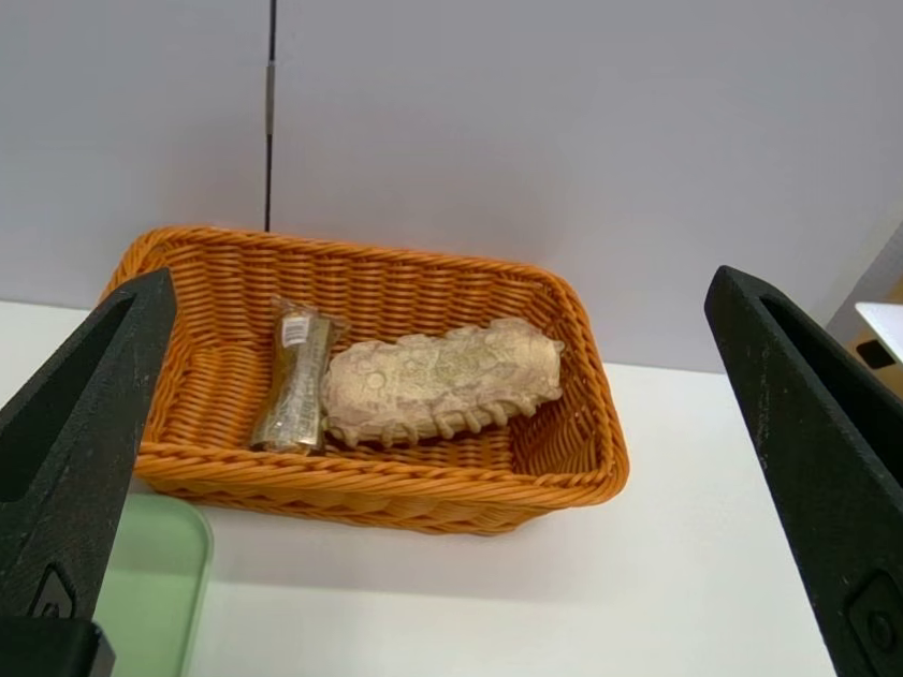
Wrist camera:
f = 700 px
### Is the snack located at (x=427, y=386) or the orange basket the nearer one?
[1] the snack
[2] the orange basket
2

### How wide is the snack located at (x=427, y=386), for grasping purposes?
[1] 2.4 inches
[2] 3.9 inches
1

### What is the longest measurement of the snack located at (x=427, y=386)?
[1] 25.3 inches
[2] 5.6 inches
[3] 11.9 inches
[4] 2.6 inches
2

